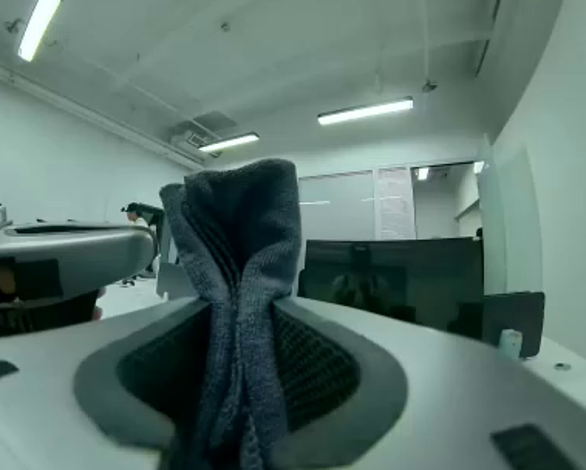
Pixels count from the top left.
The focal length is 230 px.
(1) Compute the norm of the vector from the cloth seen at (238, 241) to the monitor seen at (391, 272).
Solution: 0.81 metres
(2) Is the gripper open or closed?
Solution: The gripper is closed on the item it is holding.
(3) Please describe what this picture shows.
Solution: A wide-angle view from a gripper shows a dark blue-grey folded fabric item held upright between its jaws, with a black monitor, white walls and ceiling lights of an office-like room in the background.
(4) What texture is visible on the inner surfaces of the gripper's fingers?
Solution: They have a dark, grid-like mesh texture.
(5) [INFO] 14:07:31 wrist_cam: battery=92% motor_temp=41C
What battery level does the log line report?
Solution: 92%
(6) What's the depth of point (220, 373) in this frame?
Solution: 0.10 metres
